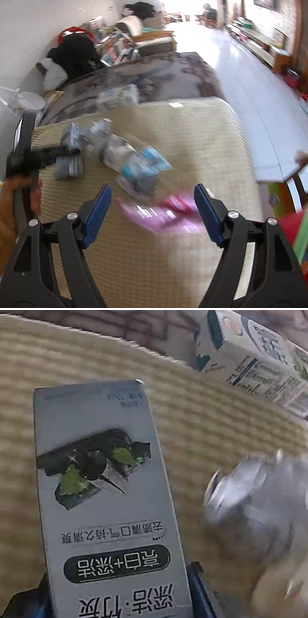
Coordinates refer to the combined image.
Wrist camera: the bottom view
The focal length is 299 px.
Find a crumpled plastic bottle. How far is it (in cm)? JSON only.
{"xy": [280, 519], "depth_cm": 11.9}
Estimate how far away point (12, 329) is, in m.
0.164
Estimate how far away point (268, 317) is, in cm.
28.3
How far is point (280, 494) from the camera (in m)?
0.123
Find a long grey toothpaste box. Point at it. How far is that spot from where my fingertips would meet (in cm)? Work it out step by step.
Where the fingertips would meet: pixel (124, 574), depth ≈ 13.1 cm
Long grey toothpaste box: pixel (116, 557), depth ≈ 9.5 cm
Ahead = object depth - fingertip depth = 9.5 - 13.1 = -3.6 cm
Right of the fingertips ≈ -0.3 cm
Down from the fingertips ≈ -1.5 cm
Straight-line distance = √(ahead² + right² + down²) = √((-3.6)² + (-0.3)² + (-1.5)²) = 3.9 cm
